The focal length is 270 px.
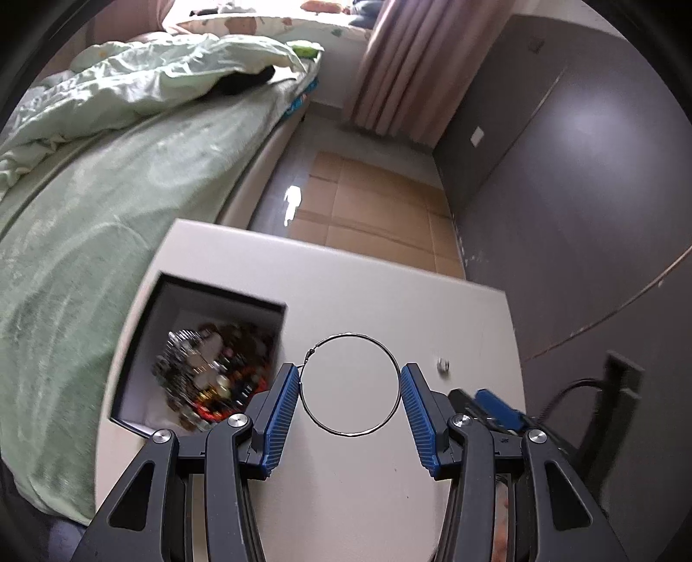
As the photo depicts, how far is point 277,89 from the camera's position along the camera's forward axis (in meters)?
0.54

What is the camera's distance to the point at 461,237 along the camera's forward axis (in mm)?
1065

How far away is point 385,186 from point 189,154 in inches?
38.02

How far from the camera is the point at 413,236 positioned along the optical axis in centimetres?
101.5

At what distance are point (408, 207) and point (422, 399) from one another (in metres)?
1.14

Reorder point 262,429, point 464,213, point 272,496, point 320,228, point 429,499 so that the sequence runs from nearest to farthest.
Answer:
point 262,429 < point 272,496 < point 429,499 < point 320,228 < point 464,213

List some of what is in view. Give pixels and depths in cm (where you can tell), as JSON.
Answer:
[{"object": "white table", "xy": [346, 496], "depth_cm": 17.4}, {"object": "small silver ring", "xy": [441, 365]}, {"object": "open black box", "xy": [277, 311], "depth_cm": 18.4}, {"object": "thin wire hoop earring", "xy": [349, 384]}]

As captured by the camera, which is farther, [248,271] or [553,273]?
[553,273]

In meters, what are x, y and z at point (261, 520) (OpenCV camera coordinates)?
(-0.066, 0.170, 0.146)

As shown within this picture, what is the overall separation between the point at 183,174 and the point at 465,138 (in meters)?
1.33

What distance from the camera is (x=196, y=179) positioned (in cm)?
30.6

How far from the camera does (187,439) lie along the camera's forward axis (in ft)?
0.21

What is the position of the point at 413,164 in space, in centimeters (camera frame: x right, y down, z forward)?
(37.1, -77.3, 133.8)

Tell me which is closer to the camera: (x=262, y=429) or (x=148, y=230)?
(x=262, y=429)

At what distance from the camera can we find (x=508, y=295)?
0.74 m

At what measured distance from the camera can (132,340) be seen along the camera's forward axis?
135 mm

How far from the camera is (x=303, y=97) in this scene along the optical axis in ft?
2.81

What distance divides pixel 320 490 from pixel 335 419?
0.06 metres
